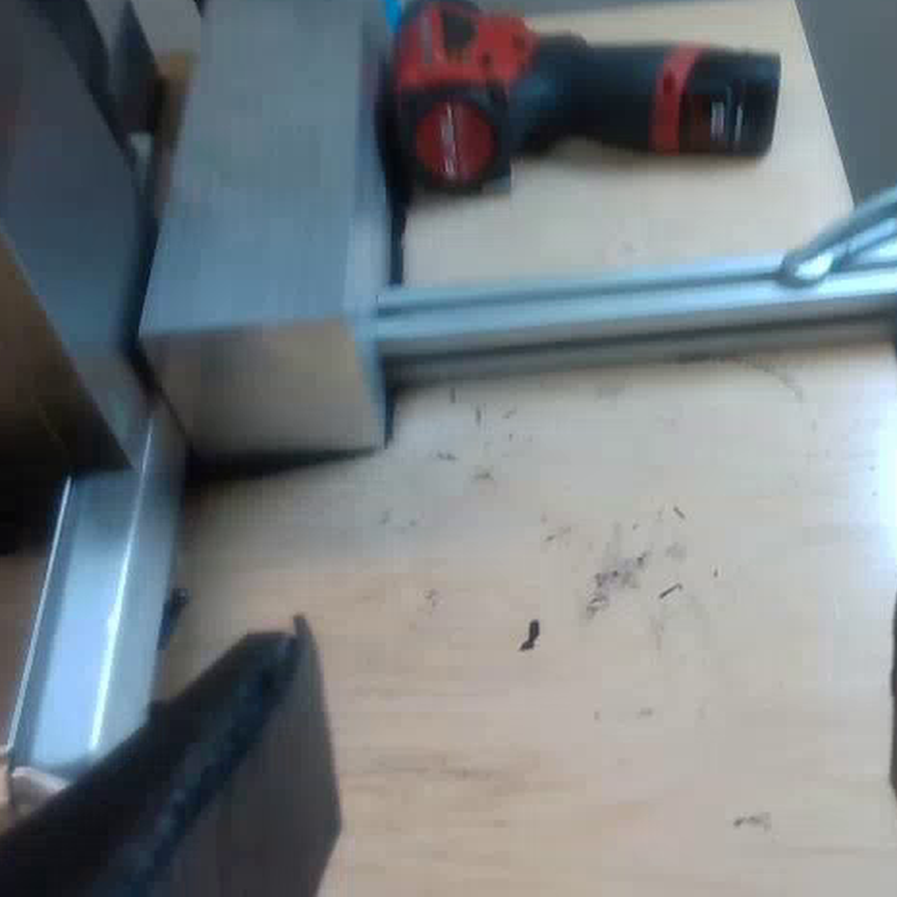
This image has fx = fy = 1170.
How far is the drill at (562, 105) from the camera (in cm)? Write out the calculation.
Actual span ≈ 18.7 cm
Edge pixels: (385, 86), (772, 129)
Span in the image = sqrt((772 - 385)^2 + (129 - 86)^2) = 389 px
Distance from the camera = focal length * actual span / span in the image = 1170 * 18.7 / 389 = 56.2 cm
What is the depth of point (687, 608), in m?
0.445
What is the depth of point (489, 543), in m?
0.468
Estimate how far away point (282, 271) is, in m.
0.447
